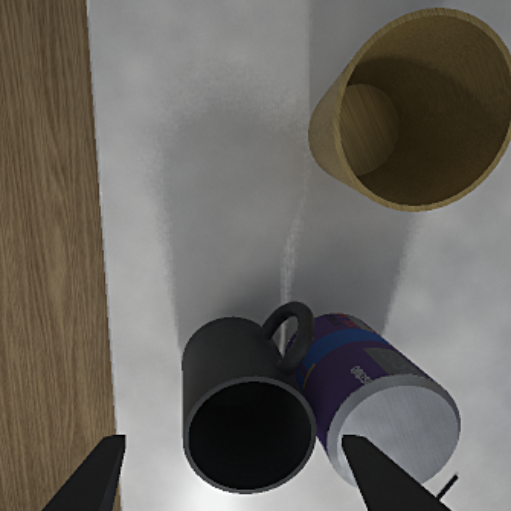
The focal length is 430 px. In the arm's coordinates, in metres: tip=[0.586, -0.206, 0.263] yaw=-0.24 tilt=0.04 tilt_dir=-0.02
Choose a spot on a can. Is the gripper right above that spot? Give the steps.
Can: pixel (376, 398)
Where the gripper would land: (200, 274)
Offset right in the image ≈ 0.086 m
Offset up in the image ≈ -0.040 m
Image right, in the arm's axes = (cos(yaw), sin(yaw)) = (cos(-0.24), sin(-0.24)) = (0.971, -0.238)
Image up, in the arm's axes = (-sin(yaw), cos(yaw)) = (0.238, 0.971)
Move = offset right × image right + offset up × image up = 0.086 × (0.971, -0.238) + (-0.040) × (0.238, 0.971) = (0.074, -0.059) m
Target = tip + move = (0.586, -0.206) + (0.074, -0.059) = (0.660, -0.265) m
Distance to move = √(0.074² + (-0.059)²) = 0.095 m
Lined up (within 0.02 m)? 0.095 ≥ 0.02, so no
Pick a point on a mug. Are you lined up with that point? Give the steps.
Mug: pixel (247, 415)
Where the gripper would land: (200, 274)
Offset right in the image ≈ 0.035 m
Offset up in the image ≈ -0.103 m
Image right, in the arm's axes = (cos(yaw), sin(yaw)) = (cos(-0.24), sin(-0.24)) = (0.971, -0.238)
Image up, in the arm's axes = (-sin(yaw), cos(yaw)) = (0.238, 0.971)
Move = offset right × image right + offset up × image up = 0.035 × (0.971, -0.238) + (-0.103) × (0.238, 0.971) = (0.009, -0.108) m
Target = tip + move = (0.586, -0.206) + (0.009, -0.108) = (0.595, -0.314) m
Distance to move = √(0.009² + (-0.108)²) = 0.108 m
Lined up (within 0.02 m)? 0.108 ≥ 0.02, so no
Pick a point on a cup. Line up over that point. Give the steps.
Cup: pixel (418, 112)
Where the gripper would land: (200, 274)
Offset right in the image ≈ 0.134 m
Offset up in the image ≈ 0.109 m
Image right, in the arm's axes = (cos(yaw), sin(yaw)) = (cos(-0.24), sin(-0.24)) = (0.971, -0.238)
Image up, in the arm's axes = (-sin(yaw), cos(yaw)) = (0.238, 0.971)
Move = offset right × image right + offset up × image up = 0.134 × (0.971, -0.238) + 0.109 × (0.238, 0.971) = (0.156, 0.074) m
Target = tip + move = (0.586, -0.206) + (0.156, 0.074) = (0.742, -0.132) m
Distance to move = √(0.156² + 0.074²) = 0.173 m
Lined up to begin with (within 0.02 m)? 0.173 ≥ 0.02, so no
